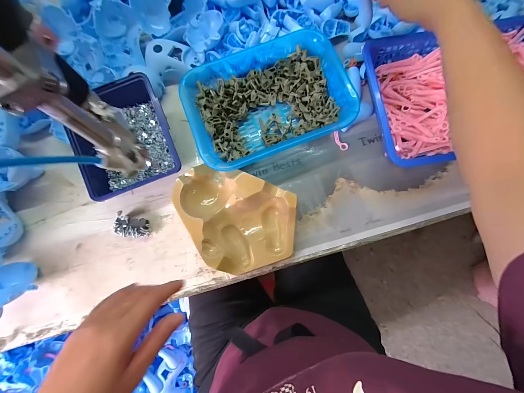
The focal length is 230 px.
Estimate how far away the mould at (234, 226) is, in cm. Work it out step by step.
Edges: (172, 201), (297, 201)
Real size ≈ 19.3 cm
Apparent size = 297 - 172 = 125 px
Depth = focal length * real size / apparent size = 230 * 19.3 / 125 = 35.5 cm
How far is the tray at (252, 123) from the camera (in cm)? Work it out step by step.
Edges: (190, 129), (344, 69)
Real size ≈ 27.4 cm
Apparent size = sqrt((344 - 190)^2 + (129 - 69)^2) = 165 px
Depth = focal length * real size / apparent size = 230 * 27.4 / 165 = 38.2 cm
